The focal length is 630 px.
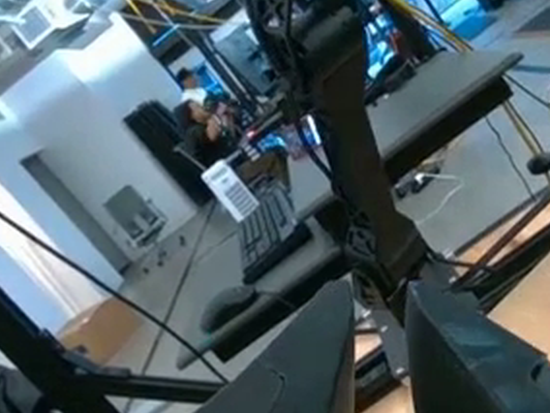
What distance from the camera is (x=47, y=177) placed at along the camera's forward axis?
4978 millimetres

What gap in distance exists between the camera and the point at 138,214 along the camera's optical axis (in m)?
5.10

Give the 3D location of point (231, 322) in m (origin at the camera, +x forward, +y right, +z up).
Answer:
(1.071, -0.071, -0.196)

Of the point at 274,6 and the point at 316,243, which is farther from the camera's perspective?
the point at 316,243

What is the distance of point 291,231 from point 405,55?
56.0 cm

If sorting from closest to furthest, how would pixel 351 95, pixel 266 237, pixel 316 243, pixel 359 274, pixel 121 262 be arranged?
1. pixel 351 95
2. pixel 359 274
3. pixel 316 243
4. pixel 266 237
5. pixel 121 262

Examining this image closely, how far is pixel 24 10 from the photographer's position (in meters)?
4.78

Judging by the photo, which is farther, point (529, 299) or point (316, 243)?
point (316, 243)

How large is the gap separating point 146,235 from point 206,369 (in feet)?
13.71

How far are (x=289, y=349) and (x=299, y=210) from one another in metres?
1.06

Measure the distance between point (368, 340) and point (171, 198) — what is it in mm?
4375

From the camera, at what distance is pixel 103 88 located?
4.95 metres

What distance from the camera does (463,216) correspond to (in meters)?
3.01

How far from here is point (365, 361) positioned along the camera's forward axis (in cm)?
76.9

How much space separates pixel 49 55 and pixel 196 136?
1.27 meters

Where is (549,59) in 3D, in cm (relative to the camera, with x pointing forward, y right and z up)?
(389.8, 178.0, 95.4)

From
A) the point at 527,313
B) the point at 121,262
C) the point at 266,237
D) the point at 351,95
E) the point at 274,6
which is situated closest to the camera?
the point at 527,313

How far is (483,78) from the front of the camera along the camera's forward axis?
0.99 m

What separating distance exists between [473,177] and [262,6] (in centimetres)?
302.4

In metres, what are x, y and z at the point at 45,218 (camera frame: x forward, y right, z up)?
(4.966, -1.750, -0.088)

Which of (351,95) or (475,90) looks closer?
(351,95)

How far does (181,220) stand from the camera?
16.795ft

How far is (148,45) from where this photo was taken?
4.94 metres
